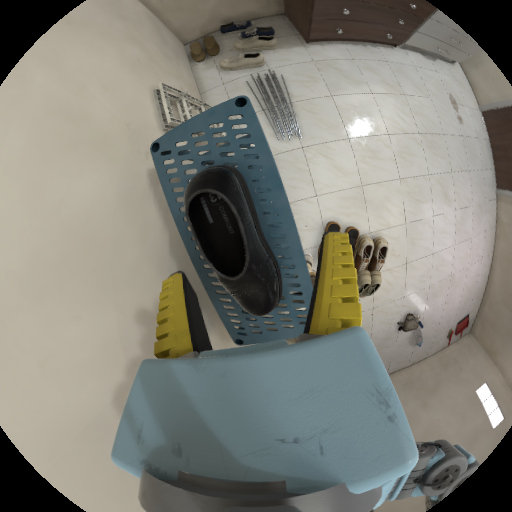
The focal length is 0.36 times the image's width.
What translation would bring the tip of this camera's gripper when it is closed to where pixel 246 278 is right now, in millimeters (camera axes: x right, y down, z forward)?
(-13, 25, 140)

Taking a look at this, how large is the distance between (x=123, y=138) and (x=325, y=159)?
983 millimetres

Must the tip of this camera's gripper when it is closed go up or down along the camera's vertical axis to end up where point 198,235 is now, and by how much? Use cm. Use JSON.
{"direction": "up", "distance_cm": 4.2}

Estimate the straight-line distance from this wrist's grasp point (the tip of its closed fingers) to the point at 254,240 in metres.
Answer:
0.15

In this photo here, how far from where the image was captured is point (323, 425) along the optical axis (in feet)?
0.08

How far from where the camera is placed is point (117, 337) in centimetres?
21.3

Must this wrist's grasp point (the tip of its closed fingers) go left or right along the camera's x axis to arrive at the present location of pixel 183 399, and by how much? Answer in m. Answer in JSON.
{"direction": "left", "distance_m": 0.018}

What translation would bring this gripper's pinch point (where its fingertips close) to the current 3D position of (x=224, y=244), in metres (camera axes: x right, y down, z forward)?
(-0.055, -0.030, 0.187)

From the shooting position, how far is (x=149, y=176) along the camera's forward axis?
14.61 inches

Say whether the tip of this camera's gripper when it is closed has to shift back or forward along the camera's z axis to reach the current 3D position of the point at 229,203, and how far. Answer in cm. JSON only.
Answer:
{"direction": "forward", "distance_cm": 9.6}

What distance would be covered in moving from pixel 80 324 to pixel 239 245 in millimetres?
291

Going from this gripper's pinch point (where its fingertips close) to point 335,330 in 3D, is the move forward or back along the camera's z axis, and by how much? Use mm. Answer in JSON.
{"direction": "back", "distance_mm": 83}

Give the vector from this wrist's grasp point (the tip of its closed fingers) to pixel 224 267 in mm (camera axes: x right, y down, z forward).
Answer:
(-59, 13, 209)

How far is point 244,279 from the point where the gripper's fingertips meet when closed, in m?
0.14

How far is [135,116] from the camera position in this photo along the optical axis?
1.033ft

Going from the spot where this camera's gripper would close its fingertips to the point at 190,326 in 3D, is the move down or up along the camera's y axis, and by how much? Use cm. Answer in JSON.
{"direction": "down", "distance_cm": 2.6}

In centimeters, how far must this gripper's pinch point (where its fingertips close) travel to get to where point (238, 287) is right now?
16.4

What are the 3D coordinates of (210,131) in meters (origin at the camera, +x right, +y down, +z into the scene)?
(-0.082, -0.223, 0.273)

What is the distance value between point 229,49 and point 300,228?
1373 mm

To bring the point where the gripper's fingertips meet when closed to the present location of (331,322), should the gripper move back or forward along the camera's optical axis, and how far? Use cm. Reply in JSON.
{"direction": "back", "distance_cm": 7.9}
